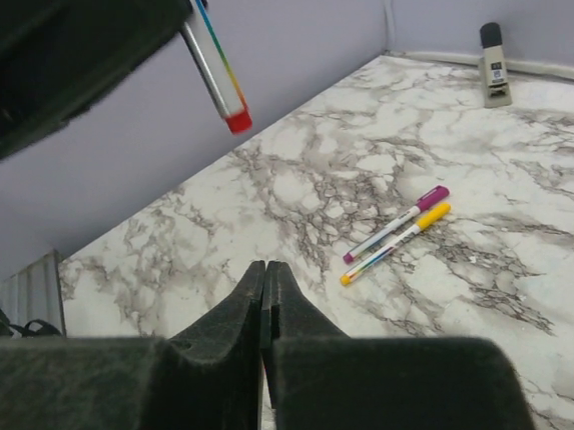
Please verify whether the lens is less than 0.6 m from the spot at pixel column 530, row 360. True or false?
True

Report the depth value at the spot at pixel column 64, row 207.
About 63.9 cm

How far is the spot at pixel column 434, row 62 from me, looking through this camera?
About 69.5 cm

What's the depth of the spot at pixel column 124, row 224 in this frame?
About 65.0 cm

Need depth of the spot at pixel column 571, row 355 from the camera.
About 28.0 cm

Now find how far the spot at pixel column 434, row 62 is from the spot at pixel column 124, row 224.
About 60.1 cm

